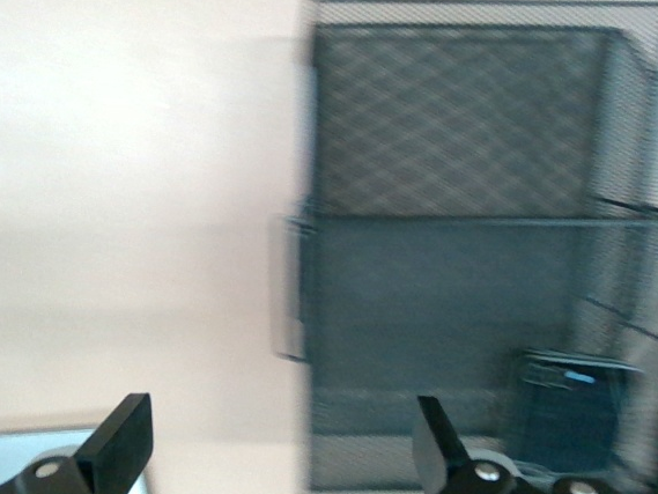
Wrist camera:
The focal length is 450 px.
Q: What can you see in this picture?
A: I can see a pale surface, a dark mesh organizer, a dark boxy item in its lower right part, black gripper fingers and a bit of something light blue in the bottom left corner.
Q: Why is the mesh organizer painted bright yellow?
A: It isn't bright yellow; the mesh organizer is a dark grey-blue.
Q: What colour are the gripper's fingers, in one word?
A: Black
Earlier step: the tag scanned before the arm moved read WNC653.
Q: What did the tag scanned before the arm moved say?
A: The scanned tag read WNC653.
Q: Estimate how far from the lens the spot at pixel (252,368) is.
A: 0.42 meters
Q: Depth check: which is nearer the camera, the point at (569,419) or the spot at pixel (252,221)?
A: The point at (569,419)
